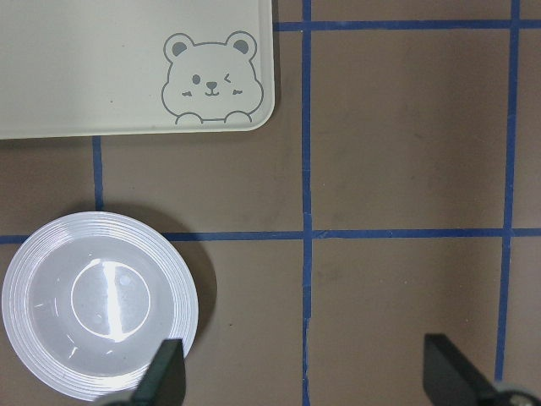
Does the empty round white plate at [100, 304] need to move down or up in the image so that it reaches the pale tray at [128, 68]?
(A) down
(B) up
(B)
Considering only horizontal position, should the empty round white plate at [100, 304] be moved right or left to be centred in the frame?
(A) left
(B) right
(B)
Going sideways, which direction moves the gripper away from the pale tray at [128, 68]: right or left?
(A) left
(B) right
(B)
